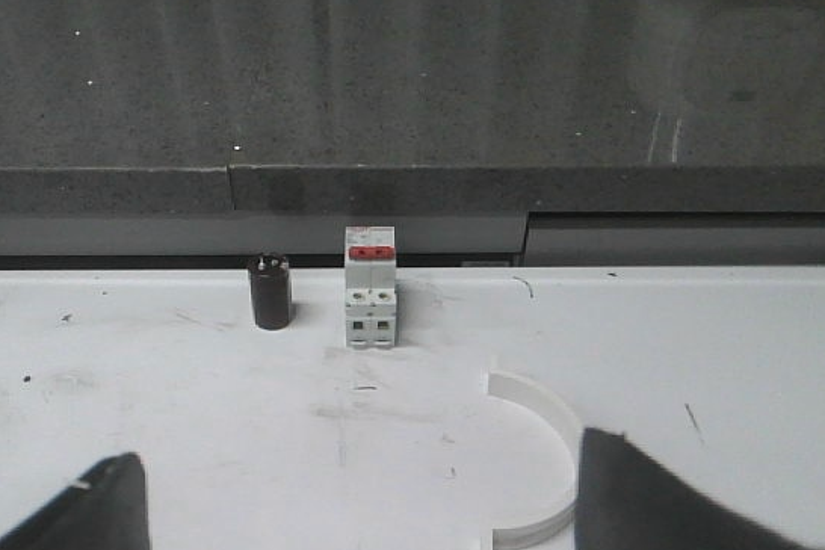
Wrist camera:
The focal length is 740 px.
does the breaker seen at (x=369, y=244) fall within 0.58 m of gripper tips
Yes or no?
yes
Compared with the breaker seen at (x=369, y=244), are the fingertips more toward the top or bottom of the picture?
bottom
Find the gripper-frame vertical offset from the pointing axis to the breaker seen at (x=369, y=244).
down 0.071 m
